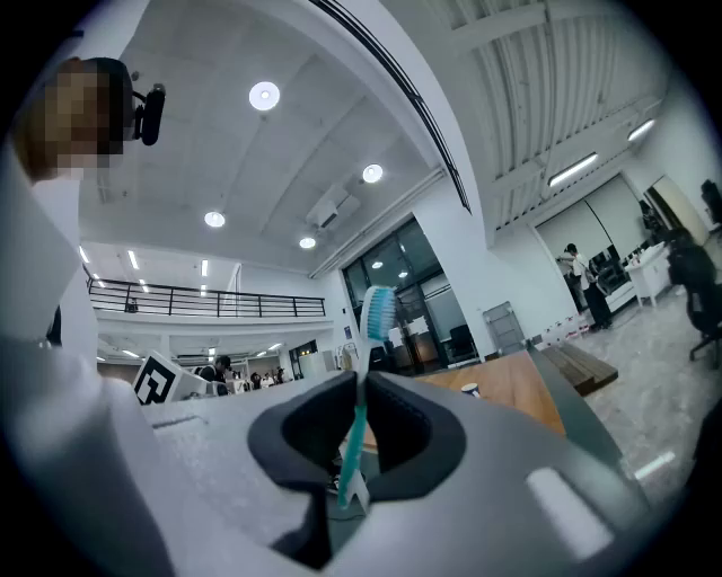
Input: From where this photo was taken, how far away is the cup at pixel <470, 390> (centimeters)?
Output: about 58.3cm
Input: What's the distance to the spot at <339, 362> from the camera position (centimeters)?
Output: about 606.7cm
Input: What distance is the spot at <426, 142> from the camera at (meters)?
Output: about 3.232m
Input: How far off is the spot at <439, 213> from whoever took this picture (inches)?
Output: about 168.6in
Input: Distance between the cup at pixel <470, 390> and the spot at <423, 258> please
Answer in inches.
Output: about 184.0in
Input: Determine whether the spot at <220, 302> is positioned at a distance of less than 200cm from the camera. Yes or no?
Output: no
